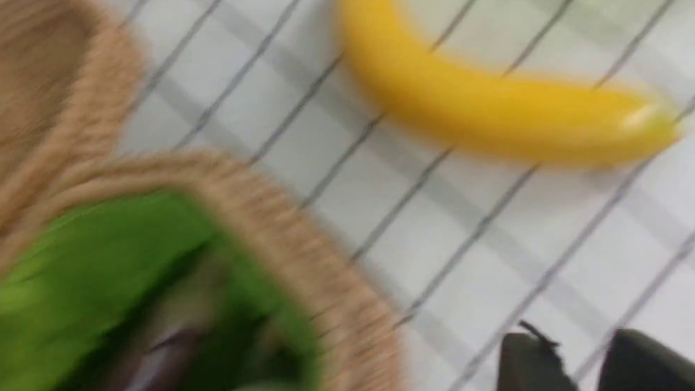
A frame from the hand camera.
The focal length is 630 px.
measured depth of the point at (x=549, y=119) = 0.283 metres
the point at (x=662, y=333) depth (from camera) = 0.287 metres
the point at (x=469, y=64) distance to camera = 0.306 metres
